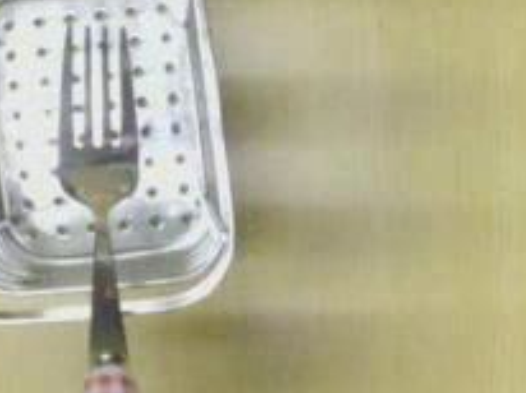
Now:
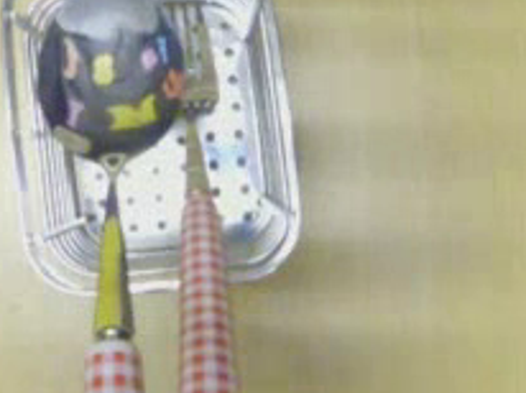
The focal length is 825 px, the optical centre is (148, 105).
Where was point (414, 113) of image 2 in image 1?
[369, 105]
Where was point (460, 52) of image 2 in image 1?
[421, 38]
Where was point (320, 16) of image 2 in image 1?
out of view
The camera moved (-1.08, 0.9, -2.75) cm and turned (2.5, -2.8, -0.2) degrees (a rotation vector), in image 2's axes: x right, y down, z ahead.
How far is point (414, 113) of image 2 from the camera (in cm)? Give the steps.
Same point in image 1: (369, 105)
Lens distortion: too large to triangulate
Depth by eye ≈ 30.8 cm
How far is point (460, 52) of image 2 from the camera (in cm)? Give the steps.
Same point in image 1: (421, 38)
Lens distortion: too large to triangulate
Depth by eye ≈ 31.0 cm
